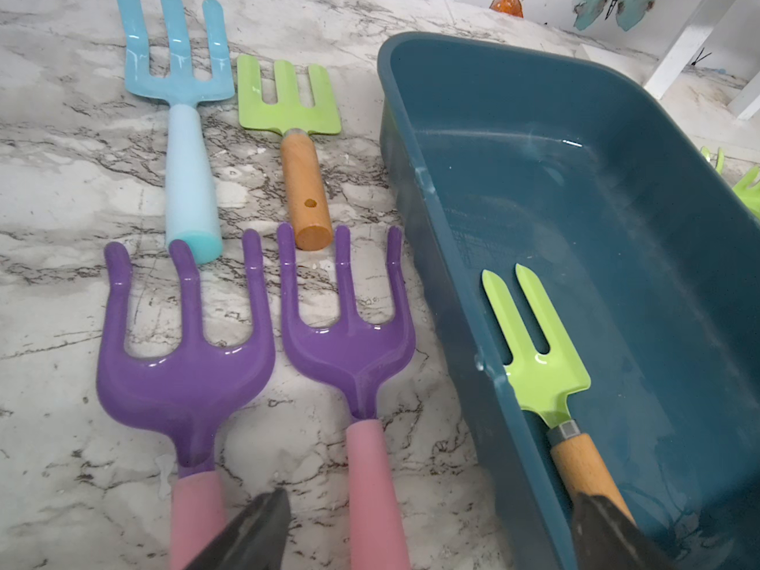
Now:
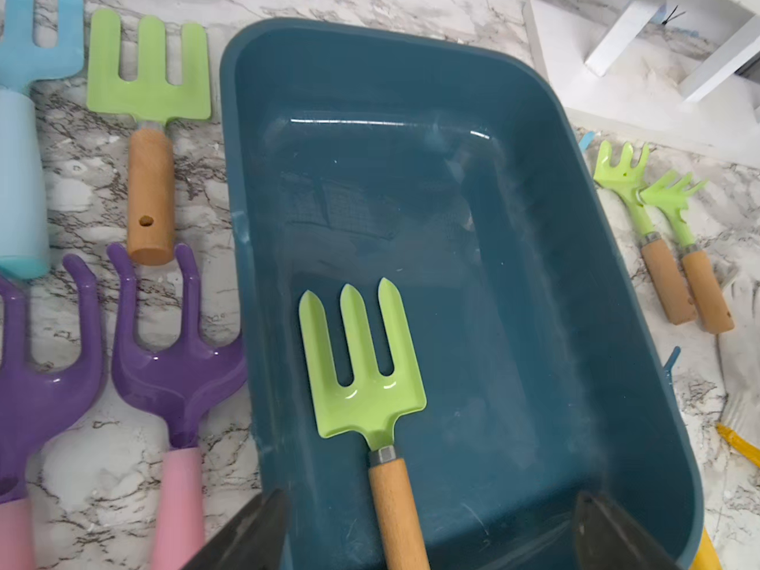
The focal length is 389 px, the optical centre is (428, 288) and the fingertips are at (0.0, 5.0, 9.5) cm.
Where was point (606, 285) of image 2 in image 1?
[755, 259]
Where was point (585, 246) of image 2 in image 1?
[714, 221]
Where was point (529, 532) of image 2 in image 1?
[729, 530]
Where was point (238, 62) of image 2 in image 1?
[391, 60]
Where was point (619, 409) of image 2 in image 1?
out of view
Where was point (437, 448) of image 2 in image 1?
[609, 433]
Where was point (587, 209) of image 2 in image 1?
[712, 191]
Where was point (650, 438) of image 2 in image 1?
out of view
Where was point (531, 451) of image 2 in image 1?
[702, 439]
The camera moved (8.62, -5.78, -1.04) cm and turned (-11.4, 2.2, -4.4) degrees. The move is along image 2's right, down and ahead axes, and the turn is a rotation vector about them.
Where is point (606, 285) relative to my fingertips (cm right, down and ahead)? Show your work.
In image 1: (755, 259)
Lens distortion: small
Without the rotation = (755, 259) rotated by (11.4, -2.2, 4.4) degrees = (743, 206)
Disparity in x = 743 - 606 = 137 px
Pixels from centre = 743 - 428 = 315 px
Depth = (focal length * move right - pixels from centre * move ahead) / disparity = (389 * 8.62 - 315 * (-1.04)) / 137 = (3353.18 - (-327.6)) / 137 = 3680.78 / 137 = 26.9 cm
Right of the camera = (x - centre x) * depth / focal length = (606 - 428) * 26.9 / 389 = 12.3 cm
Down from the camera = (y - centre y) * depth / focal length = (285 - 288) * 26.9 / 389 = -0.2 cm
Offset = (right, down, depth) - fingertips = (12.3, -0.2, 26.9) - (0.0, 5.0, 9.5) = (12.3, -5.2, 17.4) cm
Would the fingertips close on that exact spot? no
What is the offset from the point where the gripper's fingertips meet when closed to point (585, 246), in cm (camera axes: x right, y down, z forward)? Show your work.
In image 1: (714, 221)
Lens distortion: small
Without the rotation = (714, 221) rotated by (11.4, -2.2, 4.4) degrees = (712, 163)
Disparity in x = 712 - 585 = 127 px
Pixels from centre = 712 - 428 = 284 px
Depth = (focal length * move right - pixels from centre * move ahead) / disparity = (389 * 8.62 - 284 * (-1.04)) / 127 = (3353.18 - (-295.36)) / 127 = 3648.54 / 127 = 28.7 cm
Right of the camera ~ 11.6 cm
Down from the camera ~ -2.9 cm
Offset = (right, down, depth) - fingertips = (11.6, -2.9, 28.7) - (0.0, 5.0, 9.5) = (11.6, -7.9, 19.2) cm
Would the fingertips close on that exact spot? no
